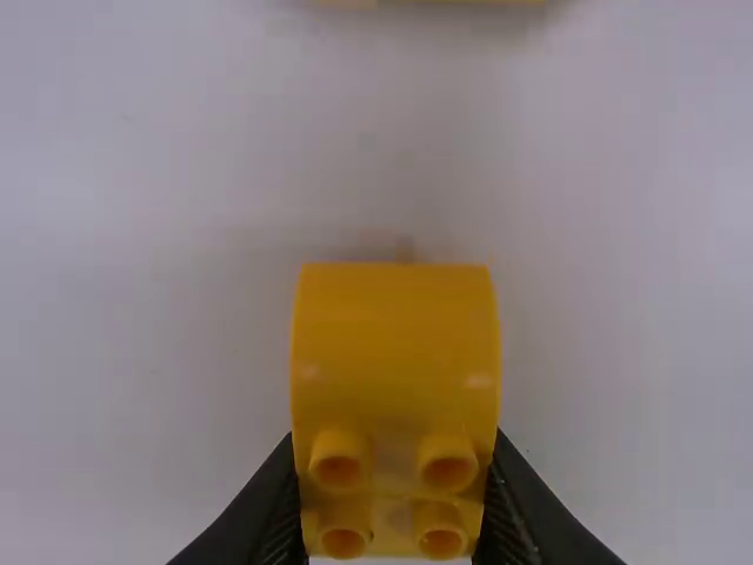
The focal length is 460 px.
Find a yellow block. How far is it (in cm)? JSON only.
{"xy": [395, 381], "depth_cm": 6.8}
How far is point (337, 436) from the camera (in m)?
0.069
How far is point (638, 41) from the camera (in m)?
0.075
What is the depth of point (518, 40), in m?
0.076
